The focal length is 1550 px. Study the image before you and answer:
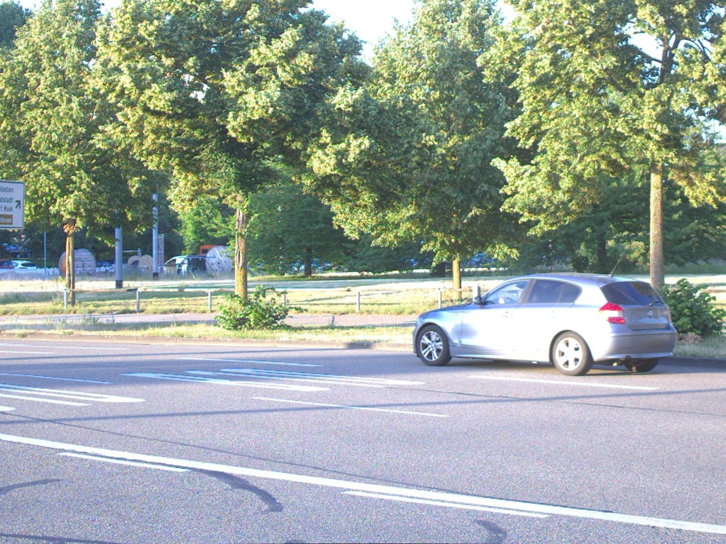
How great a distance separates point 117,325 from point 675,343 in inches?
747

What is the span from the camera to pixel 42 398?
17.3m

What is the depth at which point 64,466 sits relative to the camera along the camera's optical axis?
1155cm

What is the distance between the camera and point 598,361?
21.1m

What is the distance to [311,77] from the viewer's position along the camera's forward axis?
3212 centimetres

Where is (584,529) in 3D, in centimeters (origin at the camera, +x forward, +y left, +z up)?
(896, -127, -147)

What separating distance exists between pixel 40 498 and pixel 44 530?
51.8 inches

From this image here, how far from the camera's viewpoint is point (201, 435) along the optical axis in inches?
535

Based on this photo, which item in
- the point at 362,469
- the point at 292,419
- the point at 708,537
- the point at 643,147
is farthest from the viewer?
the point at 643,147

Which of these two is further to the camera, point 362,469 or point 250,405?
point 250,405

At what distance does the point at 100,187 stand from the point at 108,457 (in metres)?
32.8

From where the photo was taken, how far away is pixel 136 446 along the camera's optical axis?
1289cm

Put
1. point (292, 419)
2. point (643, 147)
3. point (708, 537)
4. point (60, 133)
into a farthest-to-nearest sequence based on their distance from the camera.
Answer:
point (60, 133)
point (643, 147)
point (292, 419)
point (708, 537)

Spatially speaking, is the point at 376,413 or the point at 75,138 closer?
the point at 376,413

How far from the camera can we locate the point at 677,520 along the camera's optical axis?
9.34 meters

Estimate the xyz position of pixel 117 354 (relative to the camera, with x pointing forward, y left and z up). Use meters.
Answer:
(26.68, 4.21, -1.40)

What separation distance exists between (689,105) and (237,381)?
9744mm

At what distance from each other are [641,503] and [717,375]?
40.3ft

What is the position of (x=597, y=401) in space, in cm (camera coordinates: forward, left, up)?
(1752, -264, -145)

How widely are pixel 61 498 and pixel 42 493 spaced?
0.42 m

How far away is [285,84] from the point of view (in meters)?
31.5

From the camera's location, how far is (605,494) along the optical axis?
1036 cm
